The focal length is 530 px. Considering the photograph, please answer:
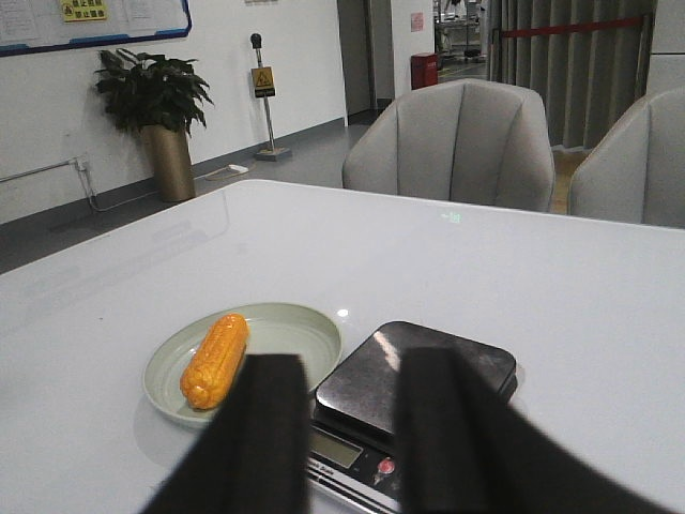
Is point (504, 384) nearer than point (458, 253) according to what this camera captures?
Yes

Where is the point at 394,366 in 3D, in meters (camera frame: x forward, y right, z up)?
(0.470, 0.049, -0.109)

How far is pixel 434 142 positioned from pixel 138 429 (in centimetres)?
95.7

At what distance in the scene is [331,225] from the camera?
910 mm

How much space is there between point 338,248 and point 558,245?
1.043 feet

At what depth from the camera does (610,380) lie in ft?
1.581

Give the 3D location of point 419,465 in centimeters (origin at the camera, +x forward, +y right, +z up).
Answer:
(8.3, 1.2, -3.5)

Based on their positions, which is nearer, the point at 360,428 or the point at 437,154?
the point at 360,428

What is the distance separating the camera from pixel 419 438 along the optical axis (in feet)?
0.290

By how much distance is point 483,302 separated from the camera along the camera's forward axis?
2.060 feet

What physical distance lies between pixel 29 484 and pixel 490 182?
3.278ft

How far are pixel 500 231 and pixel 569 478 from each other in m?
0.774

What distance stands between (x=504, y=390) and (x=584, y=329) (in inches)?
7.07

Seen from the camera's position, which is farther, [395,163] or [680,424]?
[395,163]

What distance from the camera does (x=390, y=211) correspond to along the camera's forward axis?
94.8cm

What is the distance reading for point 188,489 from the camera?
0.238ft

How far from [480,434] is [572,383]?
0.450m

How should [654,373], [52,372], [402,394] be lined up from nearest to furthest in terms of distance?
[402,394]
[654,373]
[52,372]

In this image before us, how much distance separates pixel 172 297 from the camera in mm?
721

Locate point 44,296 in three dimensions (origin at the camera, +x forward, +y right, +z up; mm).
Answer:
(765, -424, -74)

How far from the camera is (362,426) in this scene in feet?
1.361

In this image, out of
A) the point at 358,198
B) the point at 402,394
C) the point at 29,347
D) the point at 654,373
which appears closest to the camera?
the point at 402,394

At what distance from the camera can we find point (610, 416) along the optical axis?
44.3 centimetres
